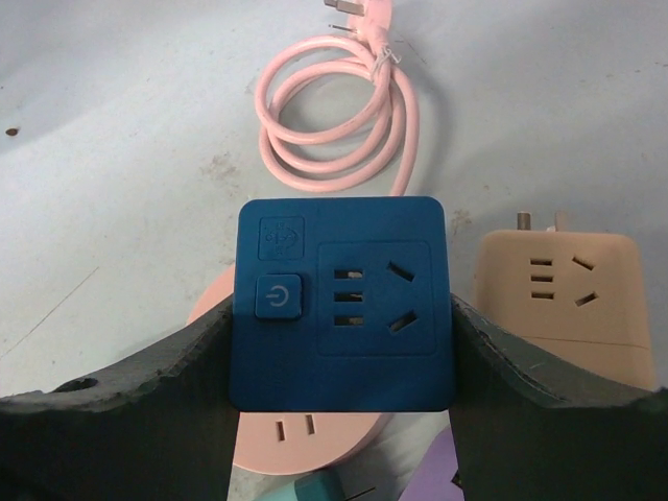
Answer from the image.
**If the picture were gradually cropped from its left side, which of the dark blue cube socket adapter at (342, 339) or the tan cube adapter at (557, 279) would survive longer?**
the tan cube adapter

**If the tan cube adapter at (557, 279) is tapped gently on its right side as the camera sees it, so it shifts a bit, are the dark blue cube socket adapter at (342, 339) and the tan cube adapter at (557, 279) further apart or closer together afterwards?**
closer together

